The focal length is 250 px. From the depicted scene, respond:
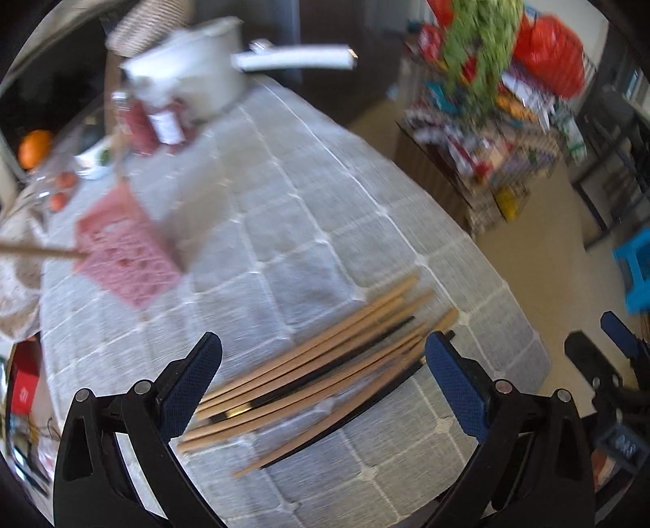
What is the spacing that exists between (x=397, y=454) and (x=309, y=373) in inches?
4.03

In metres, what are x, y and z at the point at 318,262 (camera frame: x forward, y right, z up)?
(0.239, -0.006, 0.003)

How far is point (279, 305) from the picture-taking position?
22.0 centimetres

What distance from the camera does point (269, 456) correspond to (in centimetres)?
15.3

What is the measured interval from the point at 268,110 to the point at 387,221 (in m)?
0.306

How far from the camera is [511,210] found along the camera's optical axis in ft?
1.742

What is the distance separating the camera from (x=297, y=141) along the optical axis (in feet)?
1.081

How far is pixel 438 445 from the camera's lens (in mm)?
152

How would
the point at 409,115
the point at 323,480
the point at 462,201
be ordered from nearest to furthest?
the point at 323,480, the point at 462,201, the point at 409,115

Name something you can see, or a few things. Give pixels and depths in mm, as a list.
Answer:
- pink perforated utensil holder (126, 256): 163 mm
- grey checked tablecloth (285, 204): 274 mm

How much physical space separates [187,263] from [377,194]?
0.227 meters

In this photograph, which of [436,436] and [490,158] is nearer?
[436,436]

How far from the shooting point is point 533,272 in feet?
1.922

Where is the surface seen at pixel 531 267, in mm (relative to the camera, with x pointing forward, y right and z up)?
(594, 659, -4)

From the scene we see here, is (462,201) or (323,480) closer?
(323,480)

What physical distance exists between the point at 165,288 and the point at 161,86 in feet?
1.008

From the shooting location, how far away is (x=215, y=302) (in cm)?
22.1

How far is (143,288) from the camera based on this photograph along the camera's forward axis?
201 mm
